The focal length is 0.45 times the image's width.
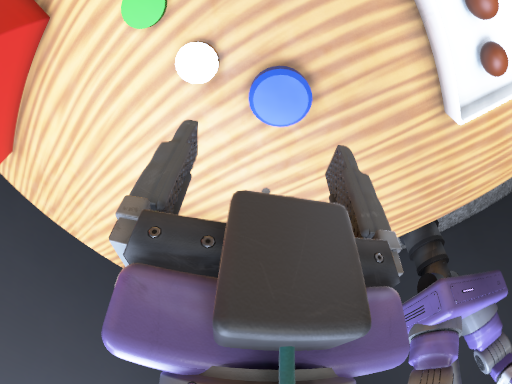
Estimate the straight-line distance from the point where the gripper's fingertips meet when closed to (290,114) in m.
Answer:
0.093

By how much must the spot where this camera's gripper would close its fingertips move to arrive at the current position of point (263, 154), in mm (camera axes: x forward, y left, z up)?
(134, -2, 18)

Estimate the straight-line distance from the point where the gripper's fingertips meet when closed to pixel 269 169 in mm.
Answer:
151

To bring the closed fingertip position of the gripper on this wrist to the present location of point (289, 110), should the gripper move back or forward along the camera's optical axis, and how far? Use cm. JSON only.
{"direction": "forward", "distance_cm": 7.0}

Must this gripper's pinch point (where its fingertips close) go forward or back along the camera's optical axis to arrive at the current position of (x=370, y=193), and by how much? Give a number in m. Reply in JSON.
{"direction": "back", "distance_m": 0.040}

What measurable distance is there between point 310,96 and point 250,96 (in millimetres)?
61

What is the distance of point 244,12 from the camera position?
0.171 metres

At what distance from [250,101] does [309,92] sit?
61 millimetres

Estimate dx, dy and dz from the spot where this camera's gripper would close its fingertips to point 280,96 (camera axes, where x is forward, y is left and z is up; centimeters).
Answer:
(5.9, -1.7, 6.5)

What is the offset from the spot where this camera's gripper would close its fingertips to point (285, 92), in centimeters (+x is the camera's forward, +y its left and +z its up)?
(5.6, -2.2, 6.8)

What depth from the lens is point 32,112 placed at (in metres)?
0.233

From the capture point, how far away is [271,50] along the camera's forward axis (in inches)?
7.81

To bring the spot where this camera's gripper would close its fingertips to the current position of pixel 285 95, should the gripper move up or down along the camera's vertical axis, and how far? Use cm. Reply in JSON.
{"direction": "up", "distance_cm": 6.6}

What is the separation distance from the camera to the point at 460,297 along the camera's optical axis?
335 millimetres

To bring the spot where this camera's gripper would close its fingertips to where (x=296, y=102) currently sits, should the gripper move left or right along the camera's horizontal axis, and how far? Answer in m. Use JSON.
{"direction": "right", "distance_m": 0.034}

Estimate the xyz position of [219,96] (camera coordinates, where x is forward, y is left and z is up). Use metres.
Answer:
(0.237, 0.040, 0.106)

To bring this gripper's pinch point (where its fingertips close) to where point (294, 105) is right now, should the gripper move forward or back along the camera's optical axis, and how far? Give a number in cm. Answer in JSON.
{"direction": "forward", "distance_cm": 6.5}

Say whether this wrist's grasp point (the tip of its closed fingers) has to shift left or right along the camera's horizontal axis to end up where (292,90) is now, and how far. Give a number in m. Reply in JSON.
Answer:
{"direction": "right", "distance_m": 0.029}

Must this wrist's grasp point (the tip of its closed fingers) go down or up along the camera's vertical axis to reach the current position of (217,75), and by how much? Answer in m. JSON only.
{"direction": "up", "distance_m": 0.093}

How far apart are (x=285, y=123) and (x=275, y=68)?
0.197 feet
